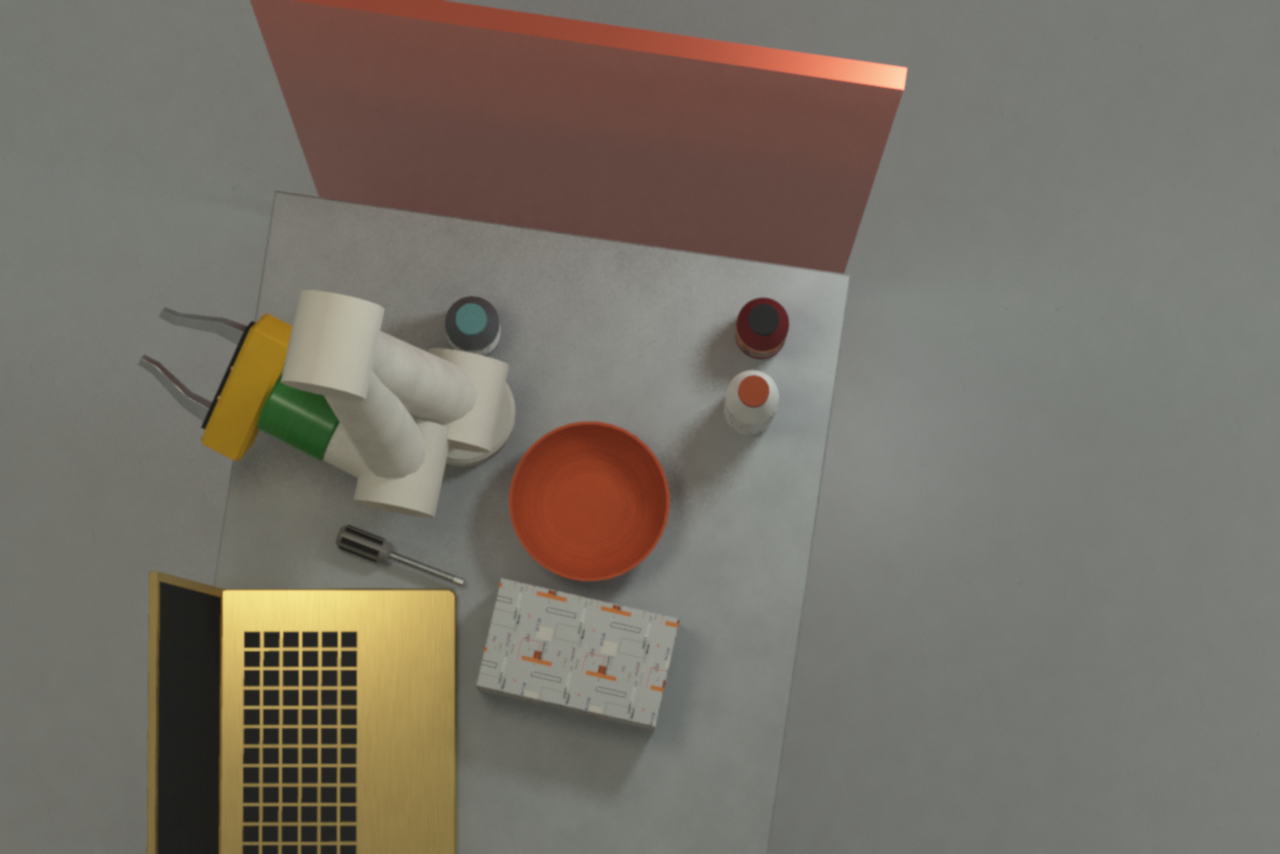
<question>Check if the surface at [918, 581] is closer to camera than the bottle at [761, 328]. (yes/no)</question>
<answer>no</answer>
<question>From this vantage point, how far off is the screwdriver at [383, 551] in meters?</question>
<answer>5.13</answer>
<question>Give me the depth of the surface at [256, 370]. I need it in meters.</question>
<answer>4.99</answer>
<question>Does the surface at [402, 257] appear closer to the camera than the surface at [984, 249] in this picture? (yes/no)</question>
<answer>yes</answer>
